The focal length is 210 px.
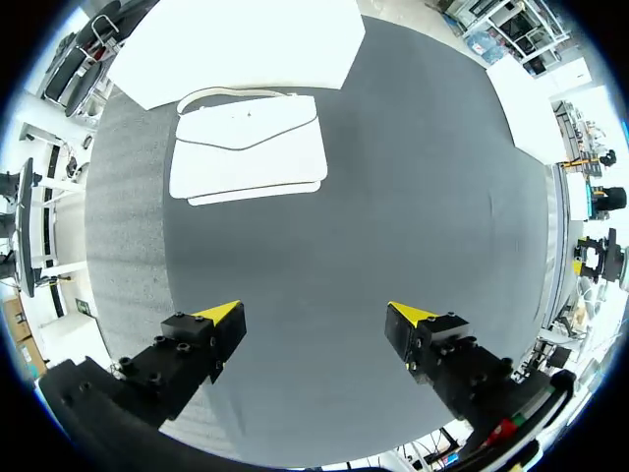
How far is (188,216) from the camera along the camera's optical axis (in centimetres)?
28.1

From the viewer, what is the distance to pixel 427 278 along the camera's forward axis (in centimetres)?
33.3

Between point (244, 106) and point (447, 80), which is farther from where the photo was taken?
point (447, 80)

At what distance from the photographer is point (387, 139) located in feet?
1.037

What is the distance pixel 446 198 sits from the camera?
0.334 metres

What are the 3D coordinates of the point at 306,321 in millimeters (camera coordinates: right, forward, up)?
(-13, 309, -136)

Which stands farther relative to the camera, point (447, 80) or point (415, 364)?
point (447, 80)

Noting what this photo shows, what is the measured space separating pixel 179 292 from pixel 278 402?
283 millimetres

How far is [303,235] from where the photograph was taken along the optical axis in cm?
30.4

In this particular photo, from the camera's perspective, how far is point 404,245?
0.325 m

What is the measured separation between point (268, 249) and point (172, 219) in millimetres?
169

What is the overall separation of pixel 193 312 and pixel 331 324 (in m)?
0.231

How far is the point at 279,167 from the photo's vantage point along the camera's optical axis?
9.13 inches

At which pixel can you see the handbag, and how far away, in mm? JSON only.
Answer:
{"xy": [246, 148], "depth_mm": 225}

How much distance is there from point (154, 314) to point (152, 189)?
0.223 m

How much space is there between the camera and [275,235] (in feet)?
0.981

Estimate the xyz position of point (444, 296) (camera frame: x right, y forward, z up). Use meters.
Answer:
(0.259, 0.341, -0.123)

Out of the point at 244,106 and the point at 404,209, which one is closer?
the point at 244,106
